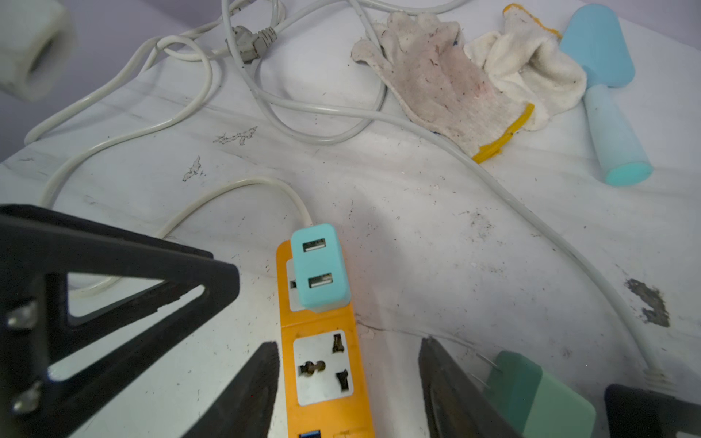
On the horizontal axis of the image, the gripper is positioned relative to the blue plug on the right.
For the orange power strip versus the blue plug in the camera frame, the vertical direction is down.
